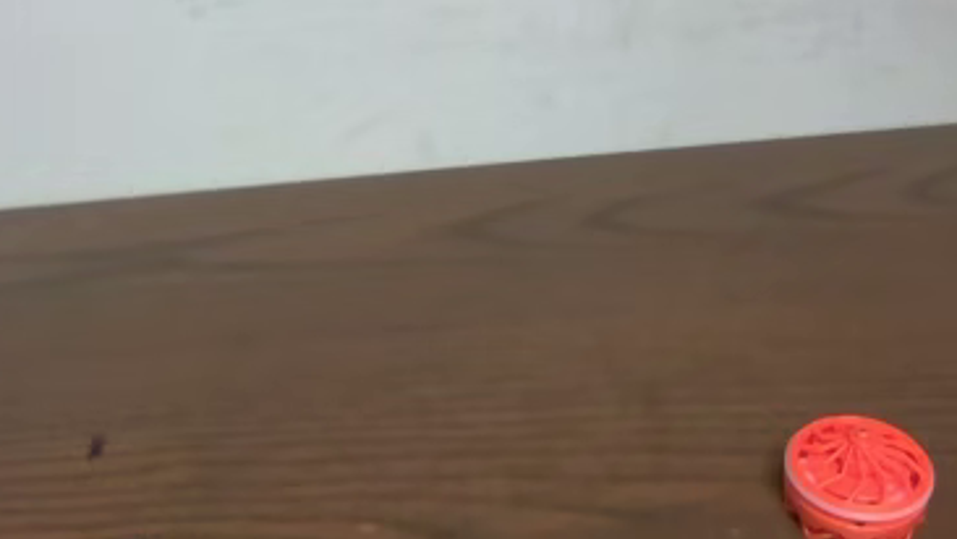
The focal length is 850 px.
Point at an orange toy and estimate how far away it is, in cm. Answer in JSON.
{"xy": [856, 467], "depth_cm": 30.4}
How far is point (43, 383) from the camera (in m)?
0.425
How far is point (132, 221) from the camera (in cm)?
58.0
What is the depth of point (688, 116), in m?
0.594
